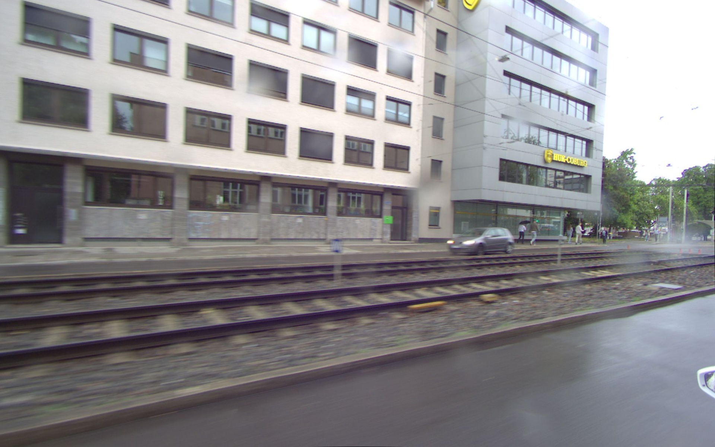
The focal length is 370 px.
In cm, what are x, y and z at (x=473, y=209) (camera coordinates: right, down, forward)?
(902, -129, 2928)

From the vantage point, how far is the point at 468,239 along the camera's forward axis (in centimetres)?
1893

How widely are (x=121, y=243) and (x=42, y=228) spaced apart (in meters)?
2.93

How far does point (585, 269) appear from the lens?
1273 cm

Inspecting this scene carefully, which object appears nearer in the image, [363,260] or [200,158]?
[363,260]

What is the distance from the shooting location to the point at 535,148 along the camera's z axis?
28664mm

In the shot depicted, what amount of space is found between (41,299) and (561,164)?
33.3 metres

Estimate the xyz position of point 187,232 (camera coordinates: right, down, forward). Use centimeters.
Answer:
(-857, 29, 1819)

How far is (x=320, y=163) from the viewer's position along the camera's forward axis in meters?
22.0

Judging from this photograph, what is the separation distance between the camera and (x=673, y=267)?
14005mm

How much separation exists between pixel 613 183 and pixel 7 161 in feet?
193

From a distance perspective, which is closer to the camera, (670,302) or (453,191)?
(670,302)

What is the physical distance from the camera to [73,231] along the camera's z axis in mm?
15695

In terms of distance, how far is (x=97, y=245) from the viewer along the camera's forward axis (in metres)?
16.0

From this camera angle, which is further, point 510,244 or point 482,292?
point 510,244

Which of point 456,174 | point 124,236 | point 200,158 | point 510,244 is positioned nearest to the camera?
point 124,236

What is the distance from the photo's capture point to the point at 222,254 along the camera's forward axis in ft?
50.1

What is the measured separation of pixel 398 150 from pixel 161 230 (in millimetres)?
16772

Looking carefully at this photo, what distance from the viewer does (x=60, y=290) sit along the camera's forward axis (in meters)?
6.44

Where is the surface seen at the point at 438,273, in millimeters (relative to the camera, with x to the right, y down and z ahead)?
(2227, 1312, 10468)

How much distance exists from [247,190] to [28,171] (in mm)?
11411

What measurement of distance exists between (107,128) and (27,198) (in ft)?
13.8

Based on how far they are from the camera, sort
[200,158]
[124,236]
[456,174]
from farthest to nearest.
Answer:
[456,174] → [200,158] → [124,236]
